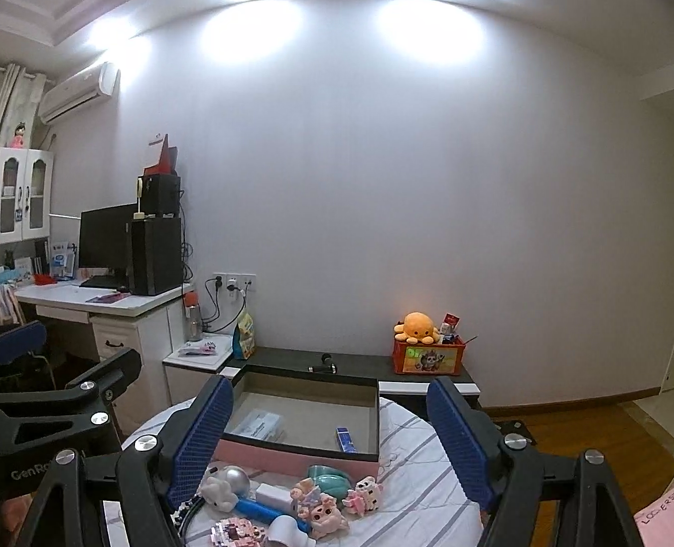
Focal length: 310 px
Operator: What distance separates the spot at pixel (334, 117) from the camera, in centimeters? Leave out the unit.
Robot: 143.5
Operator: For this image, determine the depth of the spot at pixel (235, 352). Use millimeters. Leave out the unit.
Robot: 1422
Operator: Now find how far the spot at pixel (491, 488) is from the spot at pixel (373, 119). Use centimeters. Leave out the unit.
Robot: 161.2
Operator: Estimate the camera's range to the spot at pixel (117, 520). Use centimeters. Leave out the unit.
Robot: 21.5
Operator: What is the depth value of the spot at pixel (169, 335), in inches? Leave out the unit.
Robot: 52.2
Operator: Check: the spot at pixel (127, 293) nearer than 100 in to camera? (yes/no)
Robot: yes
